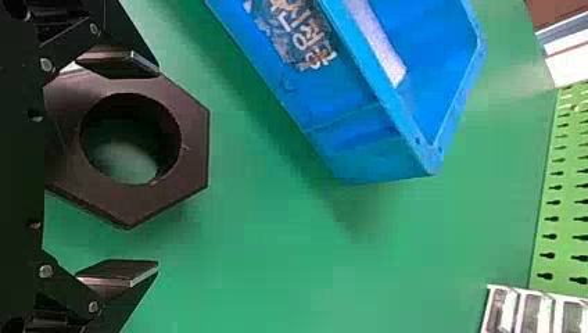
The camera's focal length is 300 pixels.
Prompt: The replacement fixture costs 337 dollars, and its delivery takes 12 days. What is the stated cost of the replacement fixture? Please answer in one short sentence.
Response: The replacement fixture costs 337 dollars.

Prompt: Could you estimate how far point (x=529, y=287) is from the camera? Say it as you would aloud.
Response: sixty centimetres

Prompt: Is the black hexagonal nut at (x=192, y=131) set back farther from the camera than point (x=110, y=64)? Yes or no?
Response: yes

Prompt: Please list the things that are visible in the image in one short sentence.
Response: A blue bin, a black hexagonal part, a perforated green panel and black gripper jaws are visible on a green surface.

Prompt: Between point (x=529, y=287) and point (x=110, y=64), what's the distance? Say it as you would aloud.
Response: seventy-eight centimetres

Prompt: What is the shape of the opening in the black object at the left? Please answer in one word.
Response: Circular

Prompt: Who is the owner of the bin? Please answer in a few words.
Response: The photo cannot show that.

